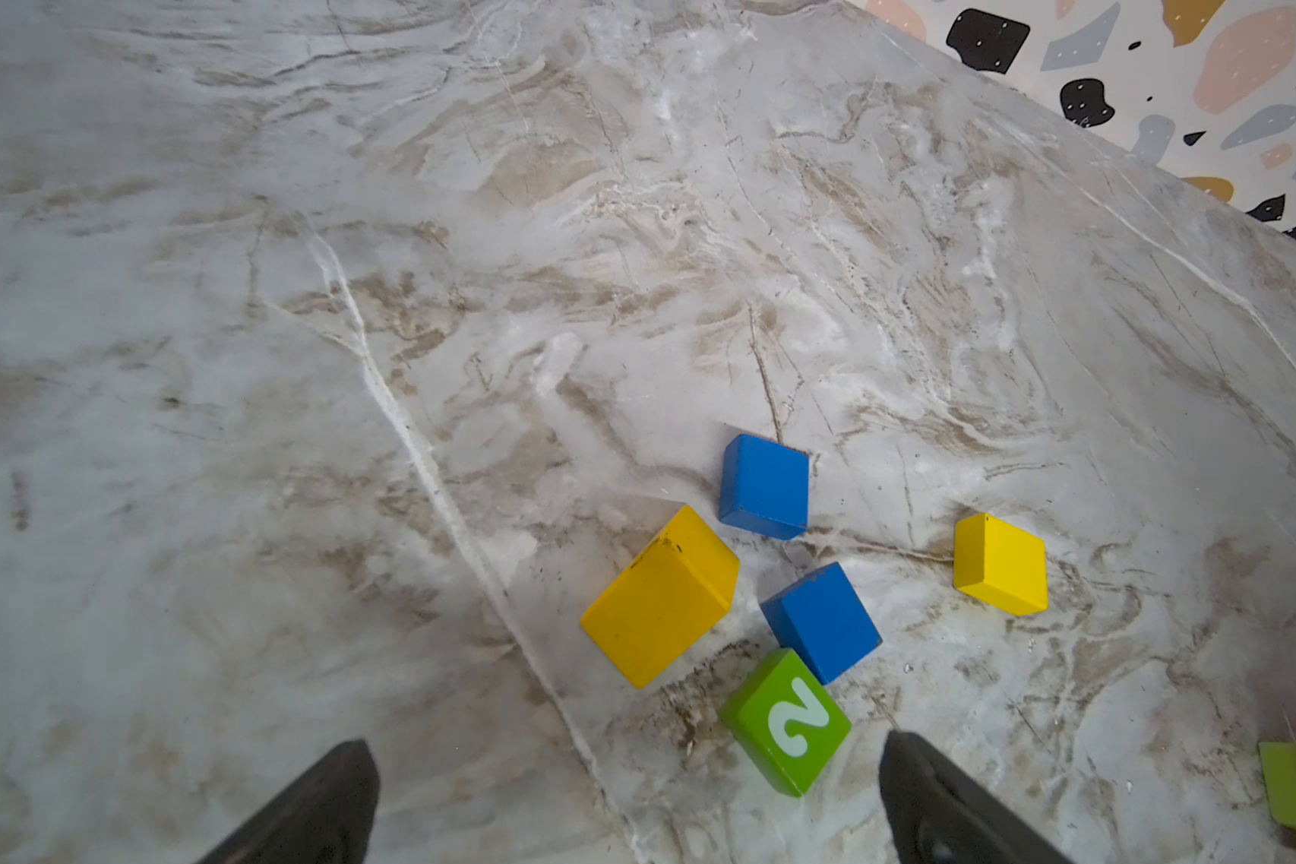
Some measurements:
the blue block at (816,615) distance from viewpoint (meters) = 0.179
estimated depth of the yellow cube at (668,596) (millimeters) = 159
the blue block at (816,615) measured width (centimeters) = 3.1
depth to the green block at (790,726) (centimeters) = 16.3
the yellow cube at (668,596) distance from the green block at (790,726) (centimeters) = 5.5
